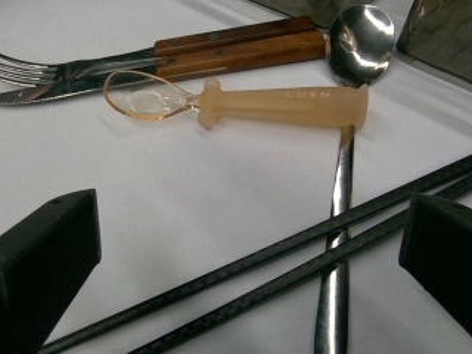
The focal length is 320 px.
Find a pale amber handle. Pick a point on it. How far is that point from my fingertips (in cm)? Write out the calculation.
Where the fingertips would meet: pixel (241, 195), depth ≈ 11.2 cm
Pale amber handle: pixel (311, 106), depth ≈ 14.6 cm
Forward = object depth - fingertip depth = 14.6 - 11.2 = 3.4 cm
Right of the fingertips ≈ 3.5 cm
Down from the fingertips ≈ -3.8 cm
Distance = √(forward² + right² + down²) = √(3.4² + 3.5² + (-3.8)²) = 6.2 cm
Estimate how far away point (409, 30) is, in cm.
16.8
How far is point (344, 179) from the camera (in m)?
0.138
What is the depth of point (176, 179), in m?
0.146
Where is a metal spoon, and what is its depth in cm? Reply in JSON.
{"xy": [360, 33], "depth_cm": 16.8}
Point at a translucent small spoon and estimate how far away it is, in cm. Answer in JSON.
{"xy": [142, 95], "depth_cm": 17.9}
